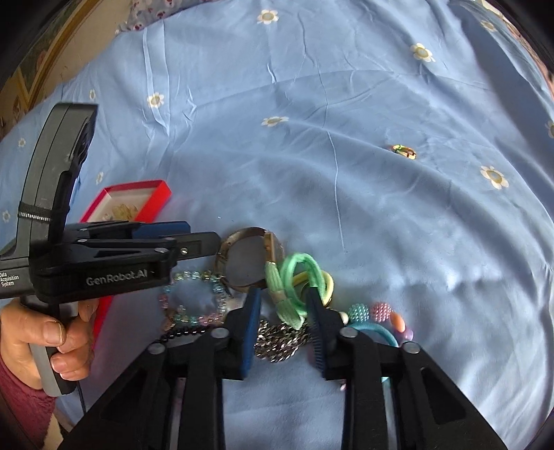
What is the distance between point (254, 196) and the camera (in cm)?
21.9

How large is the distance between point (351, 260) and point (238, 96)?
0.397 meters

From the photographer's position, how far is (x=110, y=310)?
0.177 metres

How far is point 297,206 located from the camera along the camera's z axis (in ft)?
0.634

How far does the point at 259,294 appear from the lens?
0.113 metres

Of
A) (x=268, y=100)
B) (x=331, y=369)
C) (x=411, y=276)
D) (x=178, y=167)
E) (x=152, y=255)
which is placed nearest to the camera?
(x=331, y=369)

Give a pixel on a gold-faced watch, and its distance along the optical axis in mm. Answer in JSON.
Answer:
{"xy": [256, 249], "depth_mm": 182}

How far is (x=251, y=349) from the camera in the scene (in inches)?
3.03

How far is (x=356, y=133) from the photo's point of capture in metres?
0.246

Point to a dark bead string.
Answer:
(182, 332)

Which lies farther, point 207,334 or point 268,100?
point 268,100

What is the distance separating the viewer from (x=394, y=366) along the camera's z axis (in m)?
0.063

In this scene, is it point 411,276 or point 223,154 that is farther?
point 223,154

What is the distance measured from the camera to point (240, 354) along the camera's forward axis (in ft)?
0.234

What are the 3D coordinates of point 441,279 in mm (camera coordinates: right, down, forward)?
(116, 31, 120)

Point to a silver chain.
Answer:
(280, 339)

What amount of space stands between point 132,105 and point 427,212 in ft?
2.130

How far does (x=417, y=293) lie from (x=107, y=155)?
30.78 inches

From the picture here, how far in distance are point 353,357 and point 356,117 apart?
0.310 m

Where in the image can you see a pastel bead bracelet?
(194, 298)

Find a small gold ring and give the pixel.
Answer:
[403,151]

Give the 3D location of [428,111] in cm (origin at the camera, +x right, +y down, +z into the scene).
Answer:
(24.0, -20.6, 24.1)

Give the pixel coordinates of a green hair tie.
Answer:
(294, 280)
